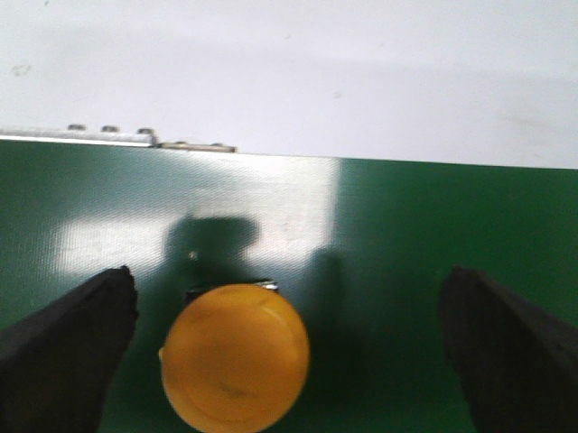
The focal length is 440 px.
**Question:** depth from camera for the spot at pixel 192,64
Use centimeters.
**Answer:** 26.4

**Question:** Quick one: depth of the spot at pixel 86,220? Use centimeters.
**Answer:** 18.2

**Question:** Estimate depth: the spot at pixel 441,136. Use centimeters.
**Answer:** 27.9

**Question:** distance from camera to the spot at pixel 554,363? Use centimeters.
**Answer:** 6.7

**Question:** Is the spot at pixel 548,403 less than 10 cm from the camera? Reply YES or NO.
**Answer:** YES

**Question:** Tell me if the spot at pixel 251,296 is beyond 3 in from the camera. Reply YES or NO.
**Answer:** YES

